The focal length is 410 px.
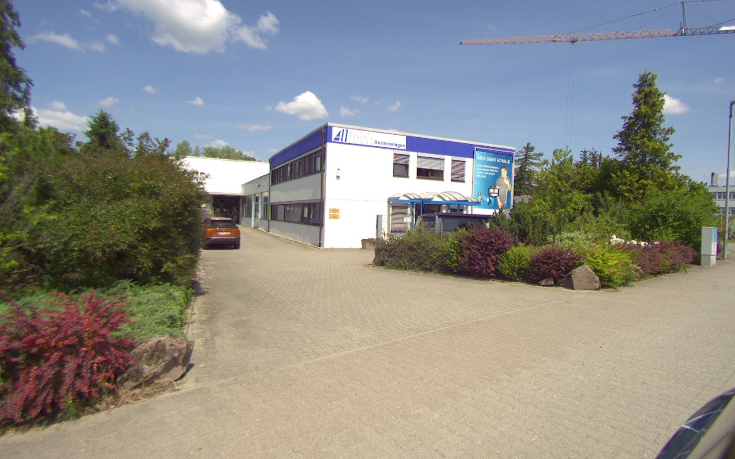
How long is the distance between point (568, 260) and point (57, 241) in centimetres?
958

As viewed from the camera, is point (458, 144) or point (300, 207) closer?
point (458, 144)

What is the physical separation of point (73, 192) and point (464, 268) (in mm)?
8954

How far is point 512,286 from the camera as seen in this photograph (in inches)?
372

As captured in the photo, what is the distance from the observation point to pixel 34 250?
17.7 ft

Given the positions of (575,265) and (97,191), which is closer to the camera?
(97,191)

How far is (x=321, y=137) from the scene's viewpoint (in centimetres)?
2235

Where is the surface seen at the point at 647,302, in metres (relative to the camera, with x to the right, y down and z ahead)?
(5.10, 1.28, 7.52)

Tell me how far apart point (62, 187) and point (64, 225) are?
33.6 inches

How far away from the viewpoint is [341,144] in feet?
71.6

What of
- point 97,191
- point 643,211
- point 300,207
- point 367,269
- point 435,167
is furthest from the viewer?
point 300,207

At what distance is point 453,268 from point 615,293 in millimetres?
4332

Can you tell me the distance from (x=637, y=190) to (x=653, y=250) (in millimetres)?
10700

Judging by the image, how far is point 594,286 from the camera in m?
9.14

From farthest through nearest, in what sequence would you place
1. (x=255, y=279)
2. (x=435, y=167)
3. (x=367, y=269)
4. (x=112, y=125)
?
(x=112, y=125) → (x=435, y=167) → (x=367, y=269) → (x=255, y=279)

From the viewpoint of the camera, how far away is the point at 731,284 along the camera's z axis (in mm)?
9934

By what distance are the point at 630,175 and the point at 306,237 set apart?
17.7 meters

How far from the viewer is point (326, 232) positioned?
21.7 meters

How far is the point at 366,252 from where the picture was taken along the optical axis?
19.9m

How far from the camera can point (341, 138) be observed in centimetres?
2181

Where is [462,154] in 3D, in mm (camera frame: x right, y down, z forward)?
(5866, -4445, 25110)

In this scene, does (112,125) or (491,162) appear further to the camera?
(112,125)

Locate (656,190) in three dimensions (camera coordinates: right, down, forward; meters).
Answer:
(11.63, -1.51, 16.49)
